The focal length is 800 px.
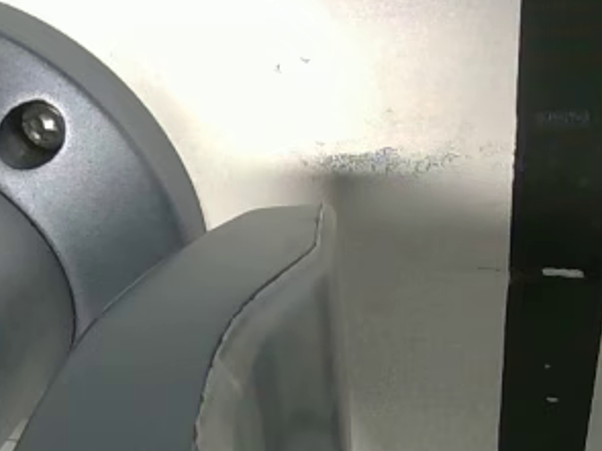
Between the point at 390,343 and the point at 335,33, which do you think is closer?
the point at 335,33

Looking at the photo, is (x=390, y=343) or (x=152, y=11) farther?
(x=390, y=343)

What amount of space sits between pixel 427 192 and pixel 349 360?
0.157ft

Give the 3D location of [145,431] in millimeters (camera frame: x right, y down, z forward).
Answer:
(-16, 21, 79)

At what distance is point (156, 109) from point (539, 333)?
0.092 metres

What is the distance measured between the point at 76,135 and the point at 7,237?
0.075 feet

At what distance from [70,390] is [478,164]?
9.3 centimetres

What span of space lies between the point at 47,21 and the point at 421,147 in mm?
75

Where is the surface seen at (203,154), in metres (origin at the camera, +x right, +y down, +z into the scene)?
(-0.020, -0.014, 0.164)

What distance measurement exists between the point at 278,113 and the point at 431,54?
0.103 feet

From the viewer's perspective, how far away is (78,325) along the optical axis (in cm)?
16.4

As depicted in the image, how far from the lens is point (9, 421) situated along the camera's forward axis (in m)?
0.144

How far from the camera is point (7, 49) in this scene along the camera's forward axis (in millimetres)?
149

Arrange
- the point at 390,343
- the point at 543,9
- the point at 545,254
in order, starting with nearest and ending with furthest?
the point at 543,9, the point at 545,254, the point at 390,343

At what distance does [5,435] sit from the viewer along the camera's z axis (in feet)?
0.479

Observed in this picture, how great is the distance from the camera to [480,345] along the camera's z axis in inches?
6.80

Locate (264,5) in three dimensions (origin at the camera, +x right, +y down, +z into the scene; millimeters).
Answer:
(-6, -39, 146)

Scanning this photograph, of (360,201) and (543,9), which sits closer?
(543,9)

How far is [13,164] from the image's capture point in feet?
0.497

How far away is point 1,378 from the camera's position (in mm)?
140

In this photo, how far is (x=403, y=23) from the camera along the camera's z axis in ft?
0.464

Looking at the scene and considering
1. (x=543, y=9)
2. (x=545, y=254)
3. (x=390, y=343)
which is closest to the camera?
(x=543, y=9)

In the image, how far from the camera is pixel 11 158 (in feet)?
0.498
